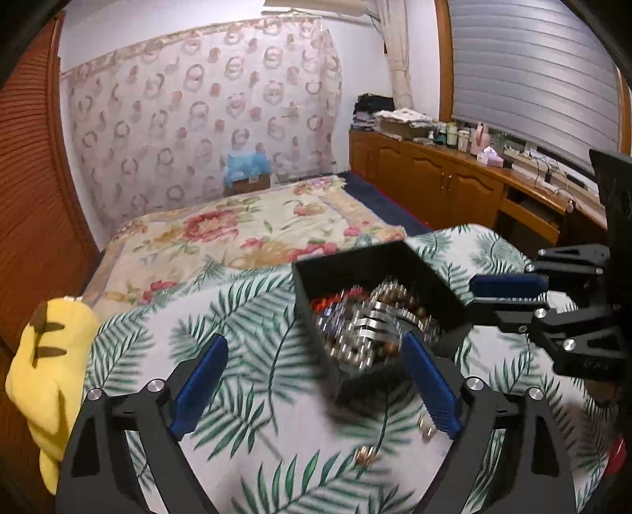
**Answer this for the image: the point at 418,173 closer to the camera than the point at 384,348? Answer yes or no.**
no

**What's the straight distance from the point at 384,348 over to the point at 291,275?**
6.0 inches

**How much larger is the depth of the point at 198,193 than that of the point at 162,371?**
62.2 inches

**Distance, the point at 249,87 to the point at 198,193?**
38.3 inches

**checking depth order, the point at 249,87 or the point at 423,457 nearer the camera?**
the point at 423,457

